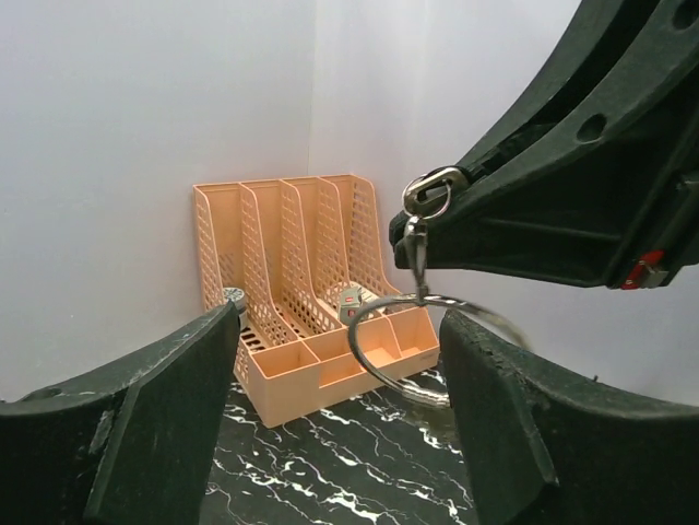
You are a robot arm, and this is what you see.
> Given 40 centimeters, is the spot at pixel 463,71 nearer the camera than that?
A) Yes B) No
B) No
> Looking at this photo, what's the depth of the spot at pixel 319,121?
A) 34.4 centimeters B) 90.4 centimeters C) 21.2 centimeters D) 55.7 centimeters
B) 90.4 centimeters
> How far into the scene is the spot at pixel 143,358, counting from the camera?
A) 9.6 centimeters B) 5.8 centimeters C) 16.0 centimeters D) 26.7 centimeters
A) 9.6 centimeters
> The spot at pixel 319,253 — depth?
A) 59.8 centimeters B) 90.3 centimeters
B) 90.3 centimeters
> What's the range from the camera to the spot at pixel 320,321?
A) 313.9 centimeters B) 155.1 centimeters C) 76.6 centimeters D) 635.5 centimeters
C) 76.6 centimeters
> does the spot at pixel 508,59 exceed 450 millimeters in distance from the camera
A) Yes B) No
A) Yes
